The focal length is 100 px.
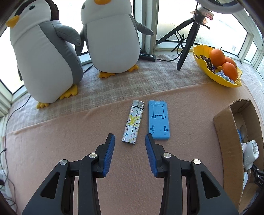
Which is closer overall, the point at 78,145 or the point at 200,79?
the point at 78,145

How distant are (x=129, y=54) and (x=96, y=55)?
0.073 metres

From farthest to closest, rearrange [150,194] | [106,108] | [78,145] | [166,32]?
1. [166,32]
2. [106,108]
3. [78,145]
4. [150,194]

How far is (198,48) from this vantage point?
0.841 ft

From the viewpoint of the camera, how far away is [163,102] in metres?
0.195

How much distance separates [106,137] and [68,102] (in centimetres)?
13.5

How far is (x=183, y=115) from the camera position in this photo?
0.185 m

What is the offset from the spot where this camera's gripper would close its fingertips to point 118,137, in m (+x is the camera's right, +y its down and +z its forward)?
(-0.019, 0.012, 0.041)

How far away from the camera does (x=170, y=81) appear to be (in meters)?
0.231

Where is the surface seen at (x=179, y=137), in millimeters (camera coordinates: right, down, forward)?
(90, 50, 164)

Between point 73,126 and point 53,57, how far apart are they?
14.9 centimetres

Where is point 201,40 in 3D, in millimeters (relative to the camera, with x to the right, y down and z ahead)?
(328, -320, 296)

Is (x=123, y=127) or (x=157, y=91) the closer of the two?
(x=123, y=127)

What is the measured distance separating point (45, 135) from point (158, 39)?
0.444 m

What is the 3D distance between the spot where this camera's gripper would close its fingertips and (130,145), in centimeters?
4.0

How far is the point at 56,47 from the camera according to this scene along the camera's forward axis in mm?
135

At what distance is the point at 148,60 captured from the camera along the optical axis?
0.275 meters

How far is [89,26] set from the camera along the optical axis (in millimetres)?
136

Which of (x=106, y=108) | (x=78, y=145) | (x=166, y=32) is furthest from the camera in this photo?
(x=166, y=32)

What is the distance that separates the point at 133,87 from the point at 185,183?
22.4 cm

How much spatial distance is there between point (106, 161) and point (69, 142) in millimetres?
136

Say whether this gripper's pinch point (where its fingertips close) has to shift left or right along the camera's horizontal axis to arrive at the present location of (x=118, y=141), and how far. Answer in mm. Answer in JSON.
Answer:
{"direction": "left", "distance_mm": 20}

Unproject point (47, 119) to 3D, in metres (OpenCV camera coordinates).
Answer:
(-0.209, 0.024, 0.194)

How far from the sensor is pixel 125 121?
18.5cm

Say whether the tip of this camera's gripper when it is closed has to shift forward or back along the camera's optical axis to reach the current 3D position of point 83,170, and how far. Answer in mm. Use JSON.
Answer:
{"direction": "back", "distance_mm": 72}

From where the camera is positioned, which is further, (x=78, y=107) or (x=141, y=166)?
(x=78, y=107)

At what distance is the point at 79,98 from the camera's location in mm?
218
